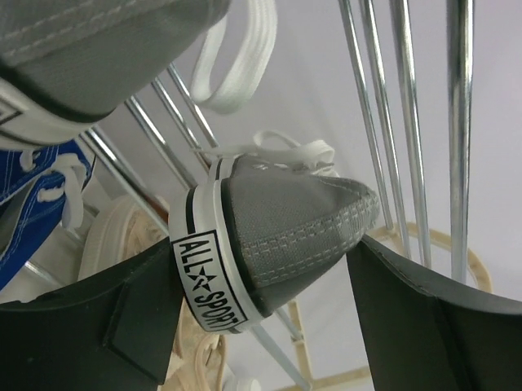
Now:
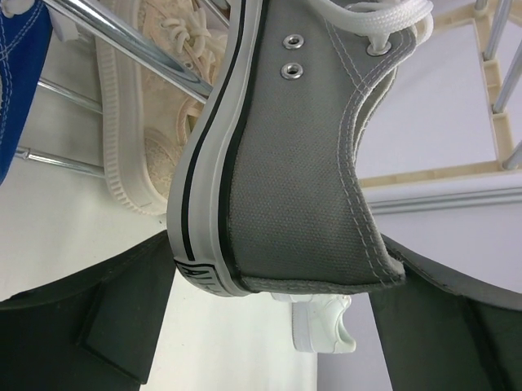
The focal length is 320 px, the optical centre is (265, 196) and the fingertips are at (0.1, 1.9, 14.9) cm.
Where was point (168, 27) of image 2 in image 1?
[151, 231]
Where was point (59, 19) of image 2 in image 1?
[73, 207]
